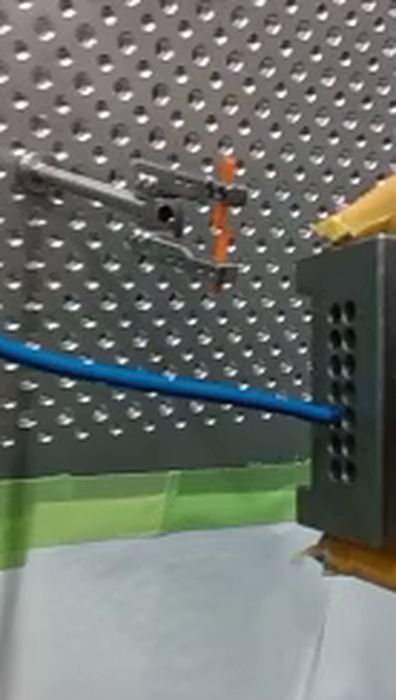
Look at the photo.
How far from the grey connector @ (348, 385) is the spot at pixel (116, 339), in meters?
Approx. 0.333m.
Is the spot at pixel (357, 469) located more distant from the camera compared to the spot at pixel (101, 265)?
No.
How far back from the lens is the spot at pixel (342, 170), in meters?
Approx. 0.493m.
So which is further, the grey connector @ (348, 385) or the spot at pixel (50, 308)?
The spot at pixel (50, 308).
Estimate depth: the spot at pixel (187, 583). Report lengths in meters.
Approx. 0.525m.
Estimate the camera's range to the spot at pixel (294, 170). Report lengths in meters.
Approx. 0.475m.
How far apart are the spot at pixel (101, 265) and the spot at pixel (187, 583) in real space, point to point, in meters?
Approx. 0.211m.
